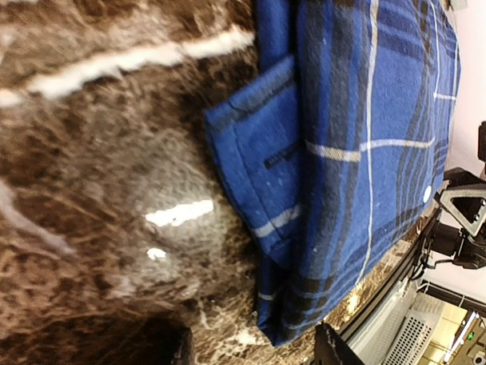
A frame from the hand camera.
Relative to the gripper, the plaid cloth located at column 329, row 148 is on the right.
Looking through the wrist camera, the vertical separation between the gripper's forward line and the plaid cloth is 6.8 cm up.
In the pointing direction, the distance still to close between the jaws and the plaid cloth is 1.1 cm.
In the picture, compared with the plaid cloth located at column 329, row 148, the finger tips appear lower.
